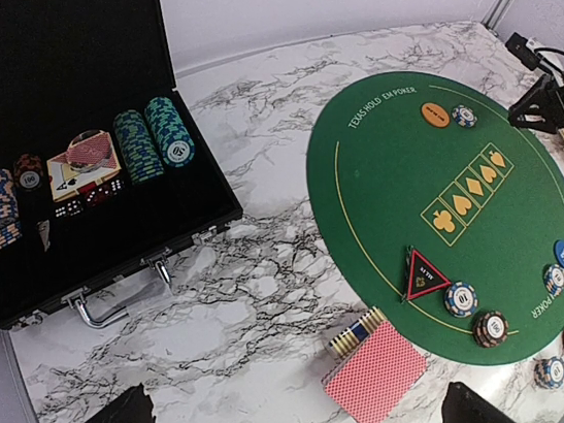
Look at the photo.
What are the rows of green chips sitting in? The rows of green chips are in the open black case.
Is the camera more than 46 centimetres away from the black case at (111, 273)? No
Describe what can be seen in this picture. An open black case of poker chips sits on a white marbled surface beside a green poker mat with a few chips on it, and a red-backed playing card deck lies nearby.
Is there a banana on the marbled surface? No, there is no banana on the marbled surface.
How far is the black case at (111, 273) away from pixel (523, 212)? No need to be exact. 55 centimetres
